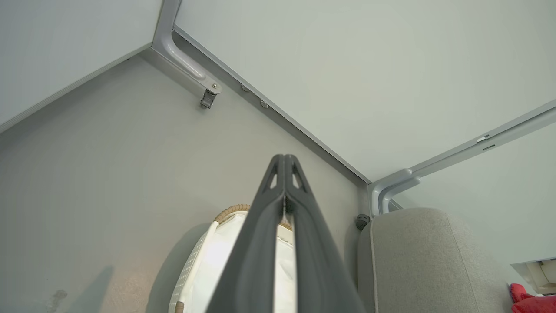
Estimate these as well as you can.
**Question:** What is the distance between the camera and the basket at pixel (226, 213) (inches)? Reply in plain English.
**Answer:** Approximately 14.4 inches.

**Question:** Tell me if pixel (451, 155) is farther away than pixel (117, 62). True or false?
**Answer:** true

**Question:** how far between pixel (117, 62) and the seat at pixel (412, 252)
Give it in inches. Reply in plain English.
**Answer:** approx 33.2 inches

